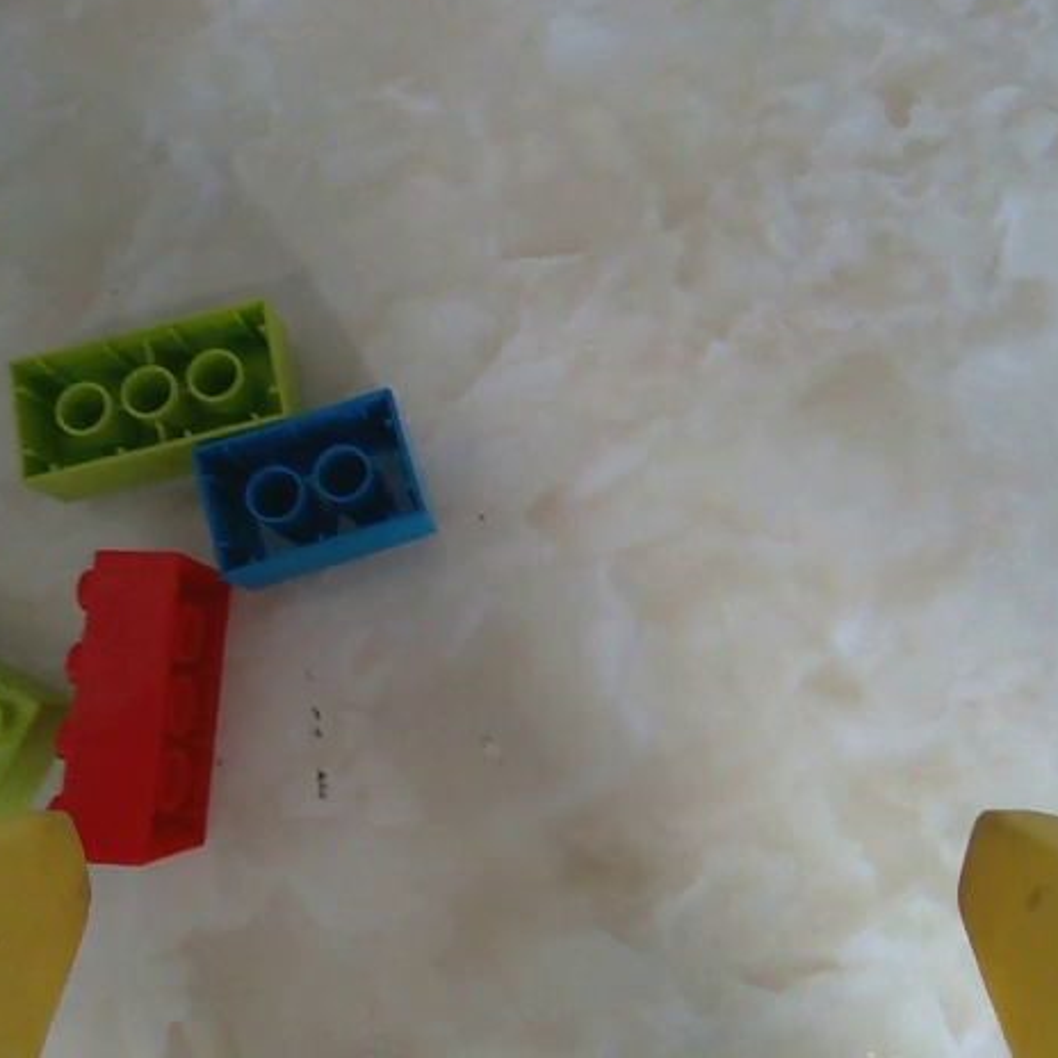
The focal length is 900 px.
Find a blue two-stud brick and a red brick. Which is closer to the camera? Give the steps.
Blue two-stud brick: at (311, 484), depth: about 20.8 cm
Red brick: at (140, 703), depth: about 18.4 cm
Depths: 18.4 < 20.8
Closer: red brick
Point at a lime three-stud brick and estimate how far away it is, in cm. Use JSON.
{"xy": [151, 395], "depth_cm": 21.6}
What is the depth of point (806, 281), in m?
0.233
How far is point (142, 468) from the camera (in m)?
0.214
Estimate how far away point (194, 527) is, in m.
0.225
